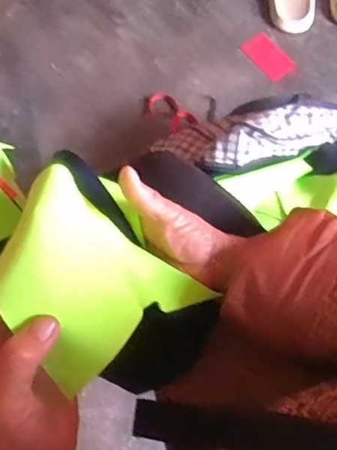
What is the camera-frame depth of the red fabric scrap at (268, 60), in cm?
106.6
